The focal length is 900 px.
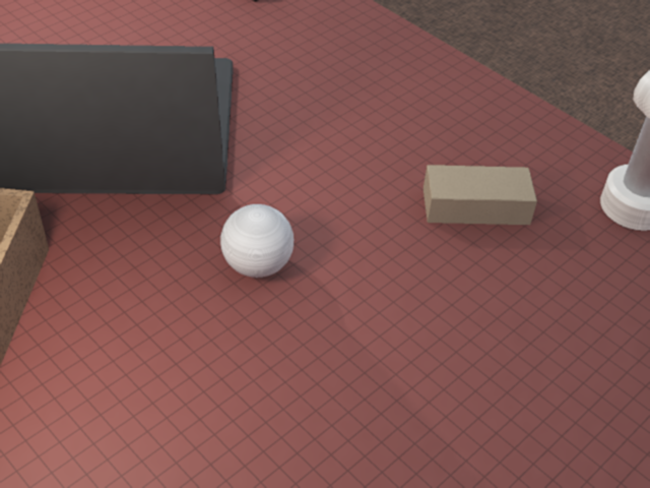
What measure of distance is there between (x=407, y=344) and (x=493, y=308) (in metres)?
0.092

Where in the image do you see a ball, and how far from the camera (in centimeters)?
(257, 240), 79.3 centimeters

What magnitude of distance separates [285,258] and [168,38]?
0.421 m

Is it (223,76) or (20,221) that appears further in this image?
(223,76)

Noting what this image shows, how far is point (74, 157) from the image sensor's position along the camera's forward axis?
851mm

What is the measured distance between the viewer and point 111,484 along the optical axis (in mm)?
689

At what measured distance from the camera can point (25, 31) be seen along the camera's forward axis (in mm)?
1101

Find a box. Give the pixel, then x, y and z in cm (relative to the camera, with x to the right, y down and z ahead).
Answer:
(478, 194), at (15.0, -4.8, 88.1)

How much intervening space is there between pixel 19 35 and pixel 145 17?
6.02 inches

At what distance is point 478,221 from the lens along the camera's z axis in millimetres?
898

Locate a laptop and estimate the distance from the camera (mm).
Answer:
(114, 119), 803 mm

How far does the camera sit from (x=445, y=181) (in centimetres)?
89.2

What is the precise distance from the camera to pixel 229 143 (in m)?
0.970

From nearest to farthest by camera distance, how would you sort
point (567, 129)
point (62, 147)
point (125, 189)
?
point (62, 147) < point (125, 189) < point (567, 129)

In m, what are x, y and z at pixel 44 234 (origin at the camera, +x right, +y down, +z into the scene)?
(-0.260, -0.009, 0.836)

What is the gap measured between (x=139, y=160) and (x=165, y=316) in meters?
0.158

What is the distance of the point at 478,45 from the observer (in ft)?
7.496

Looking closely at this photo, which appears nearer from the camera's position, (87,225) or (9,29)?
(87,225)

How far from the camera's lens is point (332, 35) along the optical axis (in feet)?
3.681

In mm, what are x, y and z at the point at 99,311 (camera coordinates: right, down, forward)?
(-201, 60, 804)
